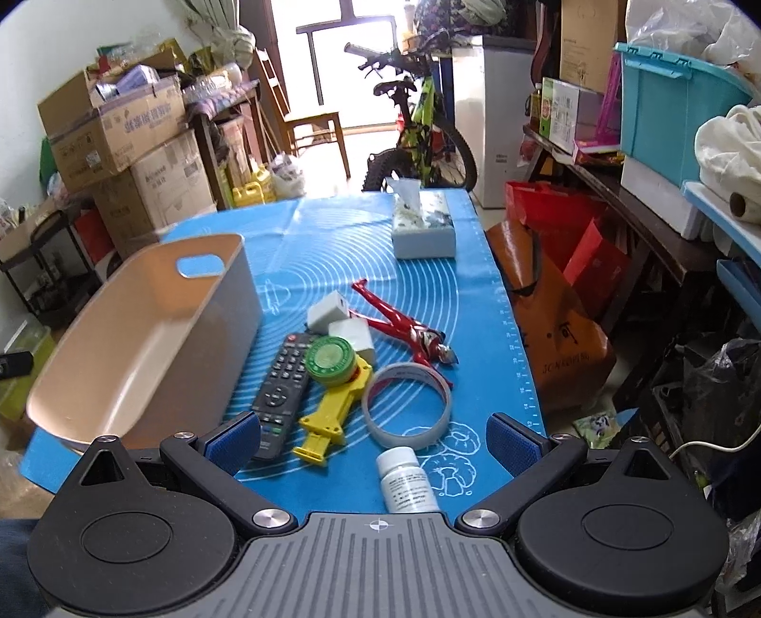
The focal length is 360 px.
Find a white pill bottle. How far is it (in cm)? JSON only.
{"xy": [407, 480], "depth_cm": 24.5}
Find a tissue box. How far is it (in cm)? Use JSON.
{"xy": [421, 228], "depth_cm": 47.1}
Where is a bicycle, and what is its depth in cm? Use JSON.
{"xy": [419, 133], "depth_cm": 98.7}
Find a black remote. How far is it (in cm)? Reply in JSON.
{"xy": [285, 389], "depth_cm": 33.7}
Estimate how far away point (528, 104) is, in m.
1.094
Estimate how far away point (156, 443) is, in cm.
22.9
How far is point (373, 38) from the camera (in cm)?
223.1
